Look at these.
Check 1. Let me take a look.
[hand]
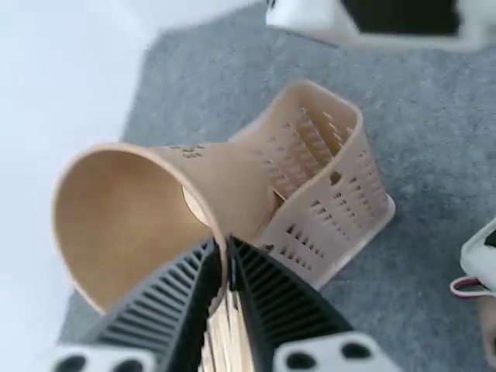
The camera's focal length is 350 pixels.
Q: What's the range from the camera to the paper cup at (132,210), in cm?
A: 18.0 centimetres
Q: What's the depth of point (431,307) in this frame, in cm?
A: 29.2 centimetres
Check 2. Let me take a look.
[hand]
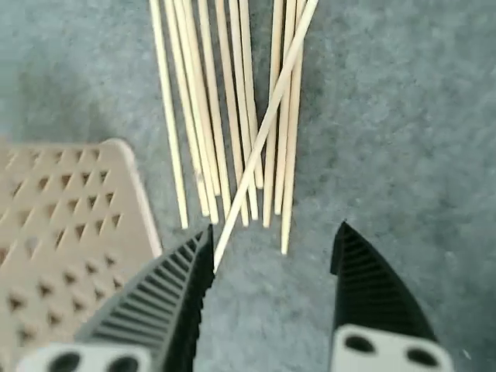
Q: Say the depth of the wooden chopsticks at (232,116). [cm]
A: 21.2 centimetres
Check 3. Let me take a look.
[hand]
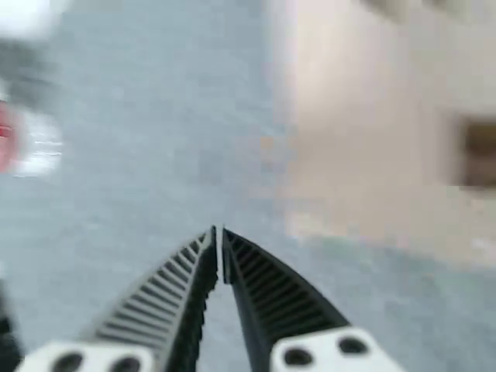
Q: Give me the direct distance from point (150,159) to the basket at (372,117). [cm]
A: 12.2 centimetres
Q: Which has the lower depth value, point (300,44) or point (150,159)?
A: point (300,44)
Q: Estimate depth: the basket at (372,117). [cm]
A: 16.4 centimetres
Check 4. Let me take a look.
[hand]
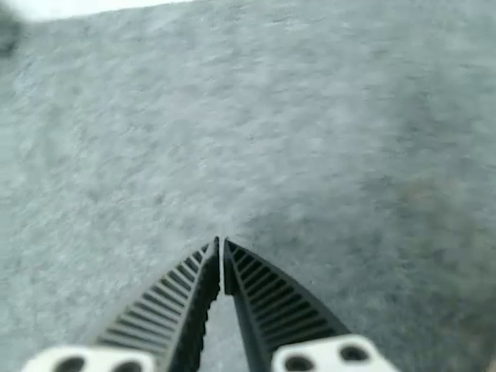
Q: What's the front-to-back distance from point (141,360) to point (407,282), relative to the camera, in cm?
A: 7.1 centimetres
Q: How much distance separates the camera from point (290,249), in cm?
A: 15.0 centimetres
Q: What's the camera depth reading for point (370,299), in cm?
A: 14.2 centimetres
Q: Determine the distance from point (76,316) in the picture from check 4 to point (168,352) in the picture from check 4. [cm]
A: 10.9 centimetres
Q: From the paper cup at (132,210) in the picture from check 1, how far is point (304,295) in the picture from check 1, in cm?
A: 11.3 centimetres
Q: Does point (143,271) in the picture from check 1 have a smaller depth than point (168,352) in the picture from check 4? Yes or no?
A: no
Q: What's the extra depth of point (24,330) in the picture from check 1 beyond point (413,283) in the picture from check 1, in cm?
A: 15.3 centimetres
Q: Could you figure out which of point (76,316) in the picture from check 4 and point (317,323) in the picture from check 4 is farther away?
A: point (76,316) in the picture from check 4
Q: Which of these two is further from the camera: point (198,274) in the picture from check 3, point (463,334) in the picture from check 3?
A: point (463,334) in the picture from check 3
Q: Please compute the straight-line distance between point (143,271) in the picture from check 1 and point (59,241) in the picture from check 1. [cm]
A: 4.1 centimetres
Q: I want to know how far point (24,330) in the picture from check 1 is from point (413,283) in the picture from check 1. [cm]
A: 46.5 centimetres
